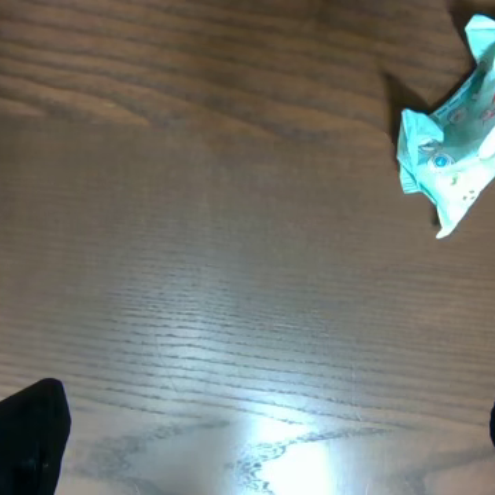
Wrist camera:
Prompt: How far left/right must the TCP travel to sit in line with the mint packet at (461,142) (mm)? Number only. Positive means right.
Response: 98

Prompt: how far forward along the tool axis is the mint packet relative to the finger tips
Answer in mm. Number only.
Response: 168

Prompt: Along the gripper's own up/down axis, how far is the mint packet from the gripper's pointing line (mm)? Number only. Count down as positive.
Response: -19

